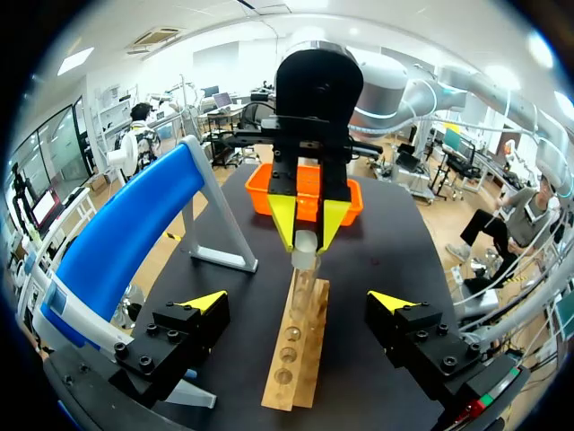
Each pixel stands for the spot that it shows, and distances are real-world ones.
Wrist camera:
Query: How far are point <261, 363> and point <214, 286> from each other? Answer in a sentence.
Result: I'd say 178 millimetres.
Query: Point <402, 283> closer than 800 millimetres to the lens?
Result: yes
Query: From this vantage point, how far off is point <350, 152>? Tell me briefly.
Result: Roughly 181 millimetres.
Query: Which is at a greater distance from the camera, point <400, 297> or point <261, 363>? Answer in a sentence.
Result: Point <400, 297> lies farther out.
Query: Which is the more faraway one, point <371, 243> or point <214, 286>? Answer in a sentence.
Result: That's point <371, 243>.
